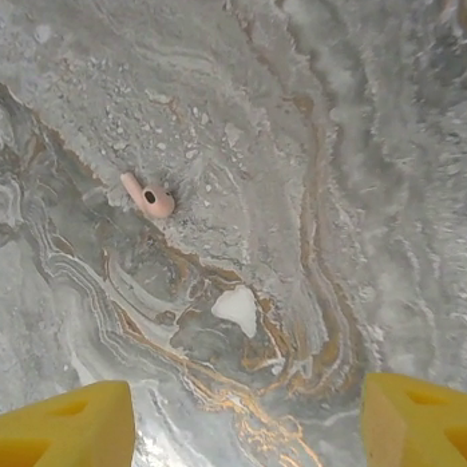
[request] If the pink earbud at (x=155, y=202) and the white fleck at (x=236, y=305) traded places, would the pink earbud at (x=155, y=202) then be on the left or right of the white fleck in the photo?
[reply] right
[request] In a pixel editor, which arrow, right or left, would you hold to drag a marker placed on the white fleck over to the pink earbud at (x=155, y=202)?
[reply] left
